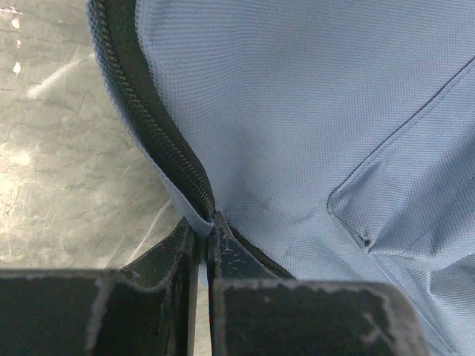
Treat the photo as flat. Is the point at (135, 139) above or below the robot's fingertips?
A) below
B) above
B
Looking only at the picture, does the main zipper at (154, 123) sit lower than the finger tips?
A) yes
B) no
B
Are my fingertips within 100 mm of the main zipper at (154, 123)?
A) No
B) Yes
B
